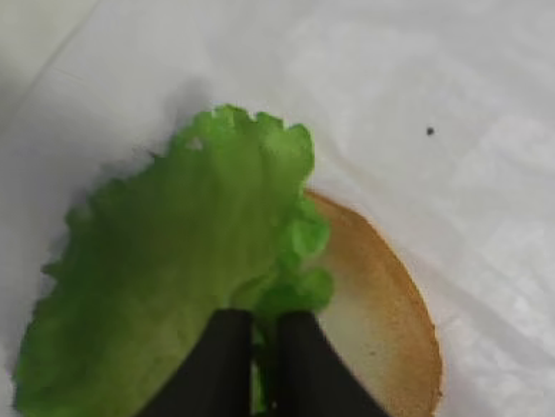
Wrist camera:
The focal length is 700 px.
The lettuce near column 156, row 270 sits 16.8 centimetres from the camera.
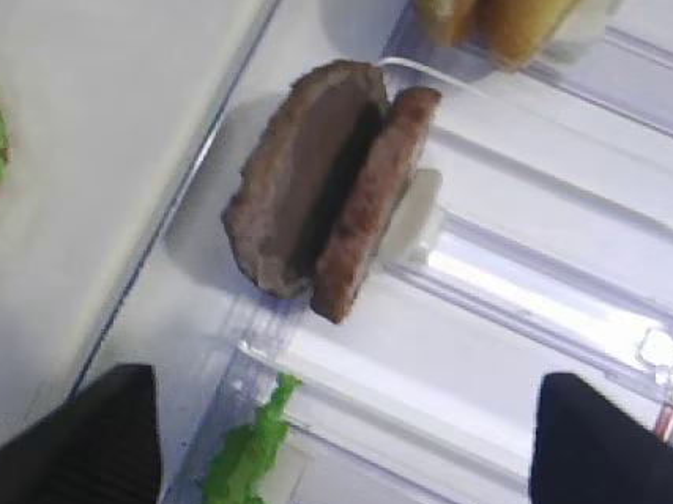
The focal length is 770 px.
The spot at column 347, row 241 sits 24.0 centimetres from the camera.
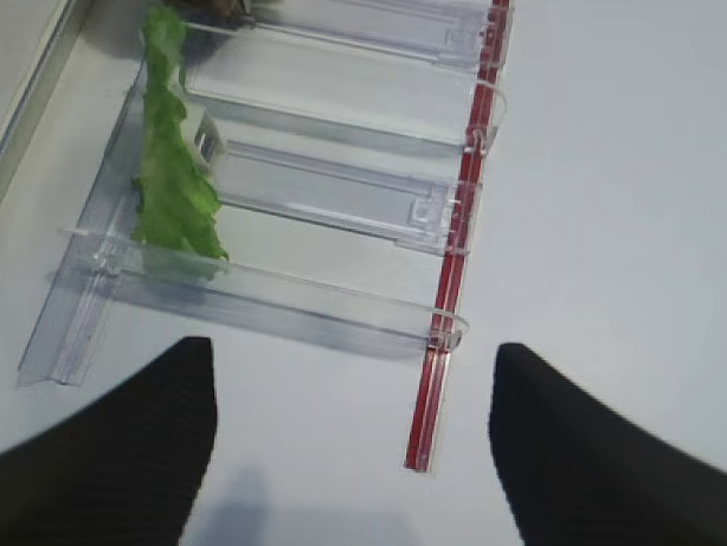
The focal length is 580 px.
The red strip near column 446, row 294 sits 28.5 centimetres from the camera.
